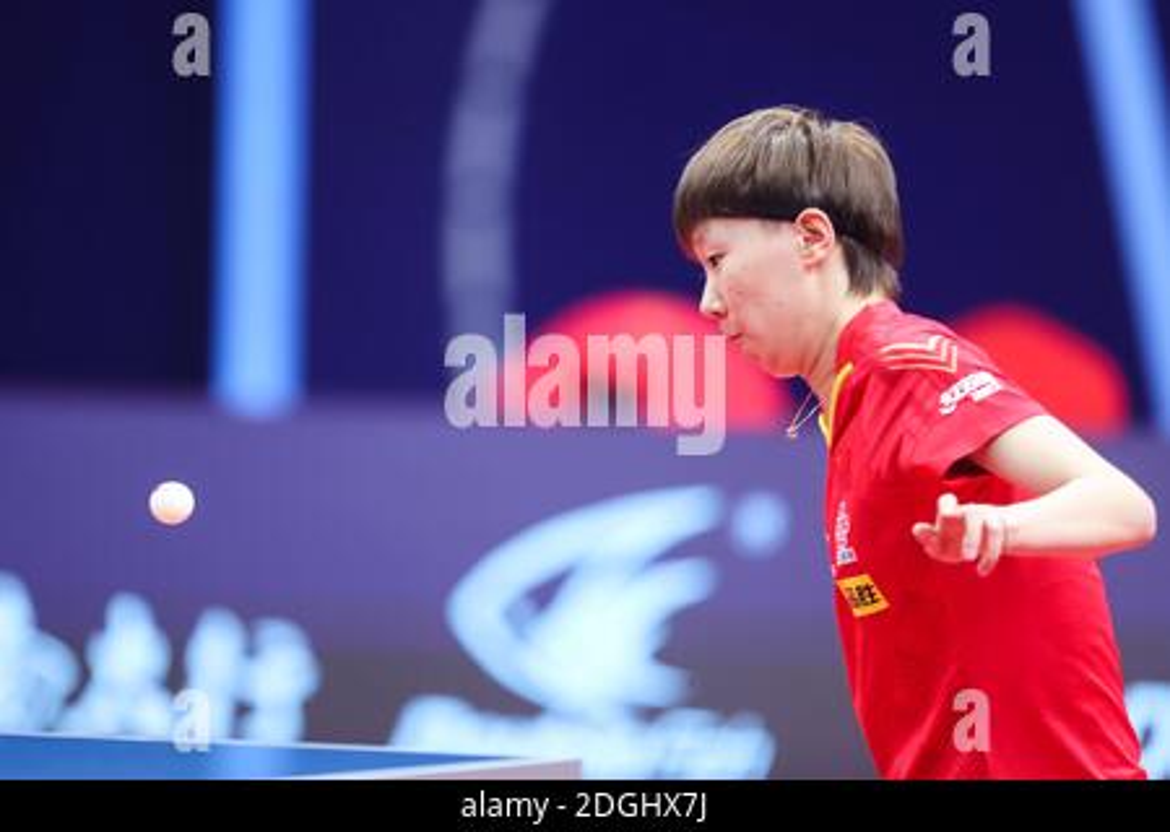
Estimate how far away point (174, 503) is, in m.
6.840
